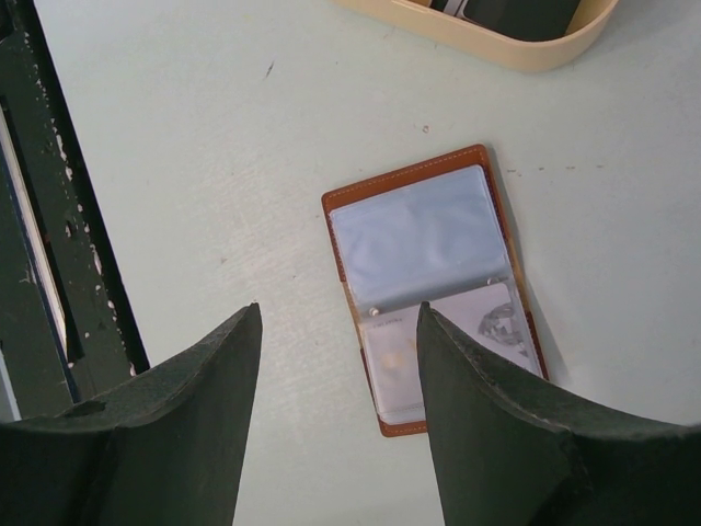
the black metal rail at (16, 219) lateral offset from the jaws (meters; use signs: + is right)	-0.264
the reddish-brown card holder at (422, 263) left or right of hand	right
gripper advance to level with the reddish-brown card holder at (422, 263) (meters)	0.095
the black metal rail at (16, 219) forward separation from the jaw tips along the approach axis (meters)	0.188
